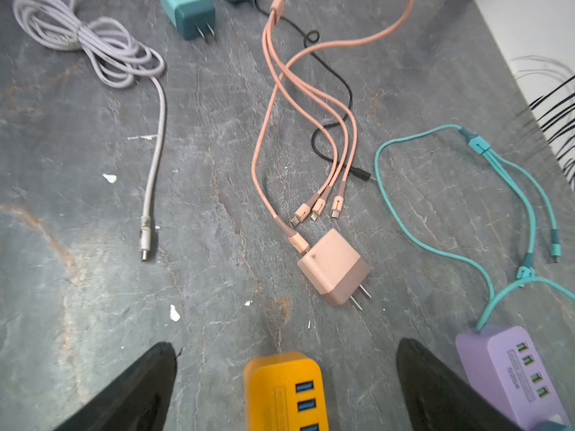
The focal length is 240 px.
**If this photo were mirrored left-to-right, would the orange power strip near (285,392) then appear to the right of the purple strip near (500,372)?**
yes

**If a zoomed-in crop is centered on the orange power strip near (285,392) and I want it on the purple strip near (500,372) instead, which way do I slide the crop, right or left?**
right

